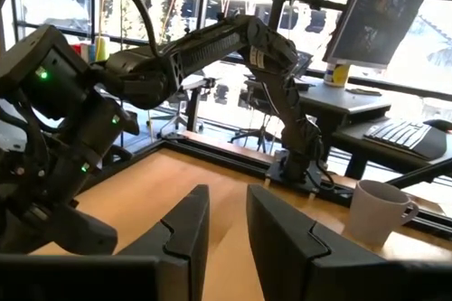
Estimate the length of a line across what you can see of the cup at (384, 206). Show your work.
True size ≈ 12.3 cm
Edge pixels: (375, 245), (390, 184)
Size in pixels = sqrt((390 - 375)^2 + (245 - 184)^2) = 63 px
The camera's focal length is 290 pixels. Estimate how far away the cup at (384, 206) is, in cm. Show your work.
Distance from the camera = focal length * true size / size in pixels = 290 * 12.3 / 63 = 56.6 cm
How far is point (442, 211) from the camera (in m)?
0.667
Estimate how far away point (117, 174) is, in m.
0.676
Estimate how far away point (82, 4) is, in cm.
398.5
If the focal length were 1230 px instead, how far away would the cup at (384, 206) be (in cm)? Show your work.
Distance from the camera = focal length * true size / size in pixels = 1230 * 12.3 / 63 = 240.1 cm
